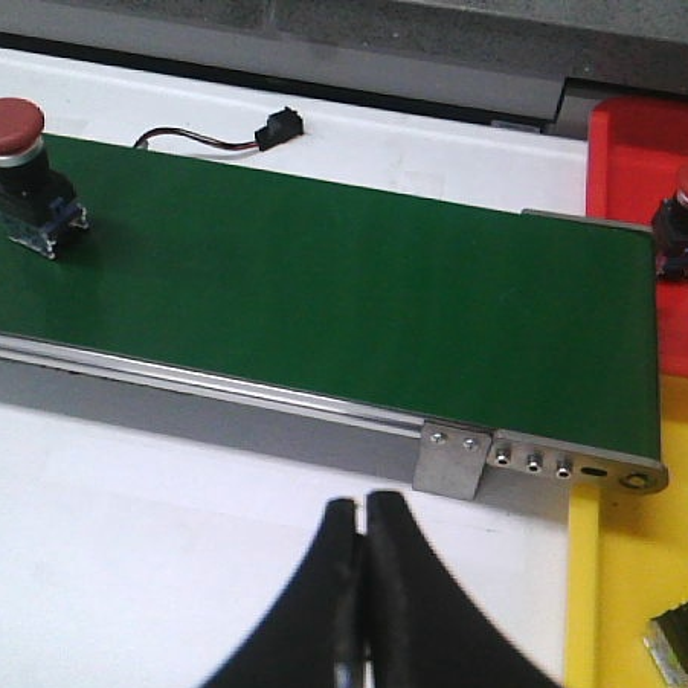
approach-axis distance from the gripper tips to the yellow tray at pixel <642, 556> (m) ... 0.229
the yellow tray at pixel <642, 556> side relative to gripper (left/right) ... right
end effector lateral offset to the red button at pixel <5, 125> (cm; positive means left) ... 16.8
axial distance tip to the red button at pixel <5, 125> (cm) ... 26.5
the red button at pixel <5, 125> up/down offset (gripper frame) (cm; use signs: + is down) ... -4.4
